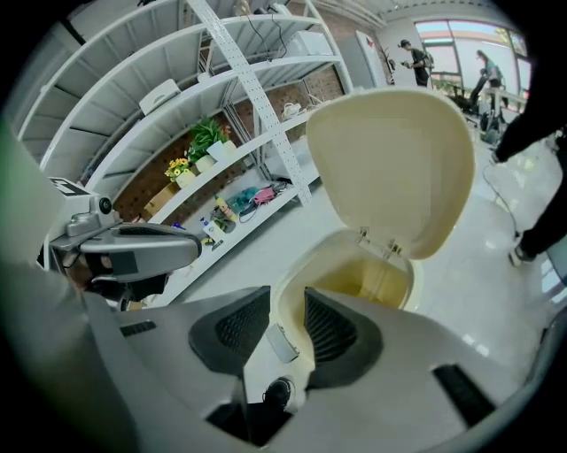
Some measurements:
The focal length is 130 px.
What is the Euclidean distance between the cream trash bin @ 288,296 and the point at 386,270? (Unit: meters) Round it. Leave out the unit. 0.20
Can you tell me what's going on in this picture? A gripper with dark fingertips is over a cream bin with its lid up, in a bright room with white metal shelves, another robot arm on the left and people in the background.
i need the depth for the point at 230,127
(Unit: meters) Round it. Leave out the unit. 1.04
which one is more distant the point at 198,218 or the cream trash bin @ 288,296 point at 198,218
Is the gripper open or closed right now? Slightly open
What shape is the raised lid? The lid is a flat panel with broadly rounded corners.
